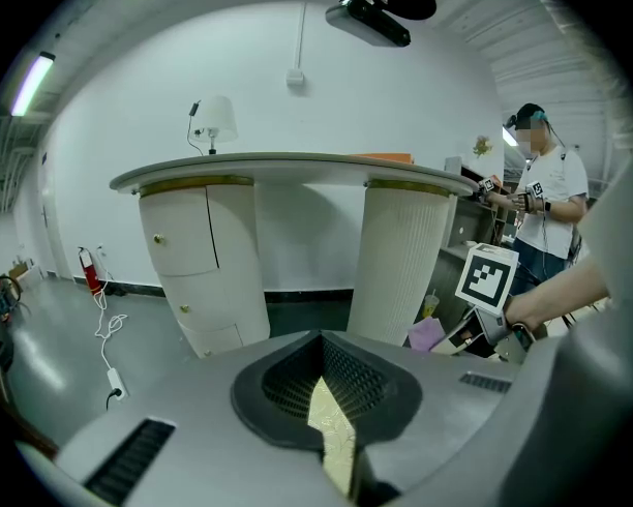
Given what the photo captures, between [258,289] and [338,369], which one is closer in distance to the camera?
[338,369]

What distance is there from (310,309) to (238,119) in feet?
3.865

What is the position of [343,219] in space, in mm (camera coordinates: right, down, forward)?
(156, -193, 873)

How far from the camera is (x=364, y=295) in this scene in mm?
548

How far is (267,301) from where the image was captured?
0.992 meters

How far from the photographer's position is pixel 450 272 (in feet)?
2.757

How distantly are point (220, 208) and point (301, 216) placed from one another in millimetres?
507

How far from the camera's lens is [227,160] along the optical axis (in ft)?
0.826

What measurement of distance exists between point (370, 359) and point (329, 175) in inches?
17.10

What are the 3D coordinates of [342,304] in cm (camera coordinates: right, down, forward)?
(17.7, 34.6, 101.7)

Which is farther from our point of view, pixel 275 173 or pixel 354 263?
pixel 354 263

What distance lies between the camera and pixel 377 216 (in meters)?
0.445

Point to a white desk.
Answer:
(291, 172)

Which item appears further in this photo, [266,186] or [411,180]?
[266,186]

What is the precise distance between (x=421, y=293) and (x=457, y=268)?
61.0 cm

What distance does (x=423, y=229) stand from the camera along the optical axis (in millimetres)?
377

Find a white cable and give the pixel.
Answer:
[103,350]

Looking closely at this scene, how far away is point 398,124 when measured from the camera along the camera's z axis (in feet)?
2.353

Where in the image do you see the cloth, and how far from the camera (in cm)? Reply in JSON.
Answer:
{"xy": [427, 332], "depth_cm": 21.4}

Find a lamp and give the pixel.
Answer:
(213, 120)

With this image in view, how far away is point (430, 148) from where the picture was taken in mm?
780
